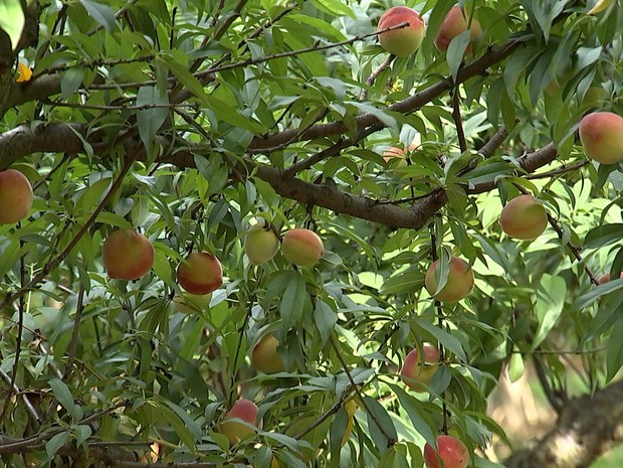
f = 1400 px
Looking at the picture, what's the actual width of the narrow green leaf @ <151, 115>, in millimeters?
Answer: ~32 mm
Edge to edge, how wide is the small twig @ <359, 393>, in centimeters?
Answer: ~0.4 cm
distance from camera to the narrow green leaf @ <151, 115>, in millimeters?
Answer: ~1485 mm
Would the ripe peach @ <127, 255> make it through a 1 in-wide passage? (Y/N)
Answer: N
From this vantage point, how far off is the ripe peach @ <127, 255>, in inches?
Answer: ~66.1 in
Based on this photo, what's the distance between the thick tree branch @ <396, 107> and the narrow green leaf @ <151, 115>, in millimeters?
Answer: ~330 mm
